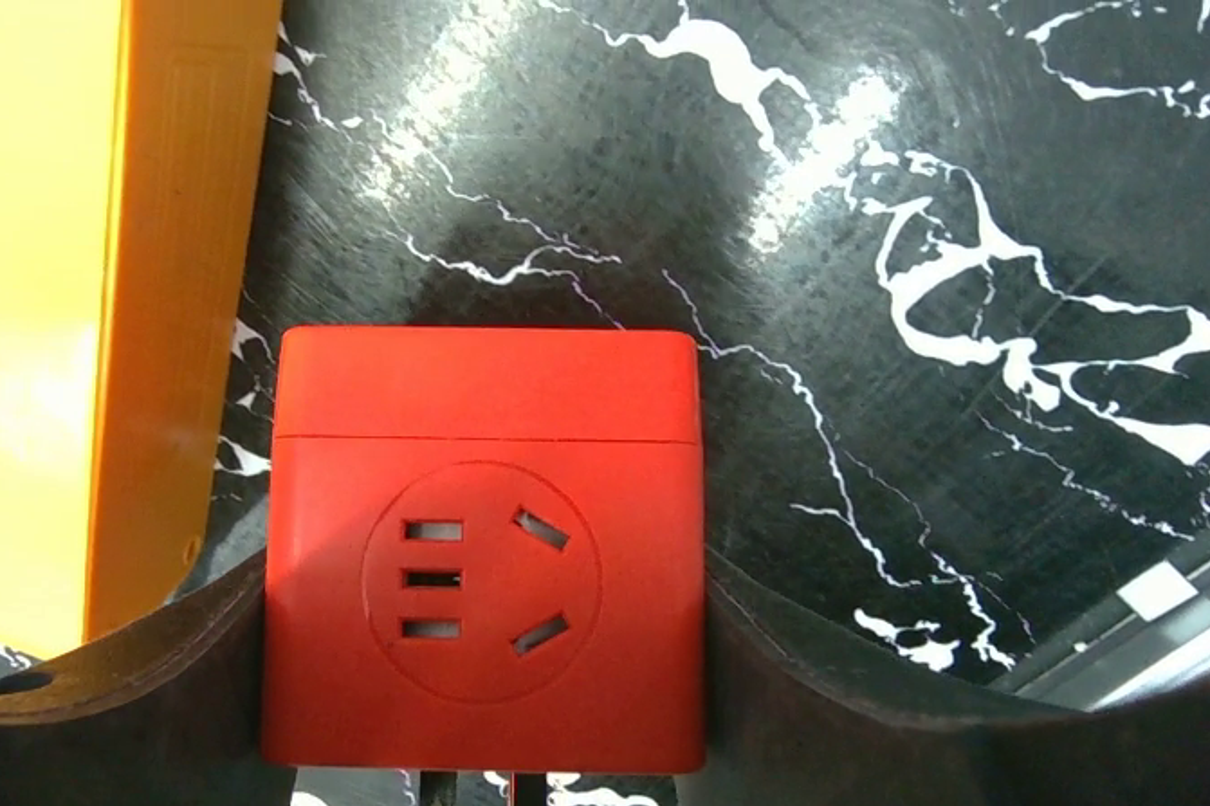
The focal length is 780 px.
the red cube plug width estimate (centimetres): 6.0
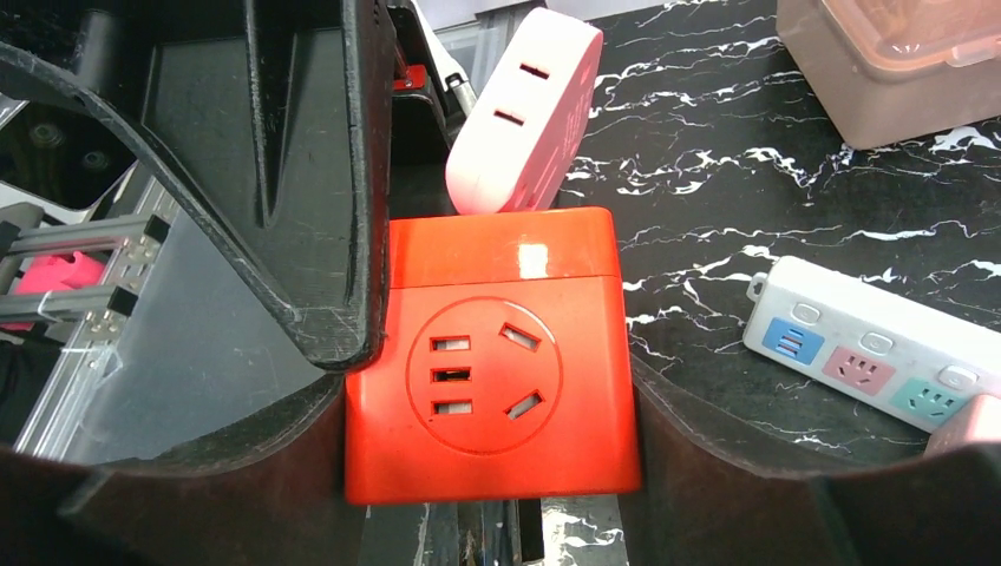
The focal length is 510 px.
the orange block width estimate (centimetres): 5.3
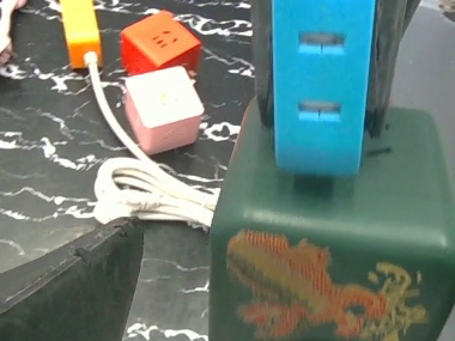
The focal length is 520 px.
the pink cube at 162,98 width estimate (centimetres): 7.0
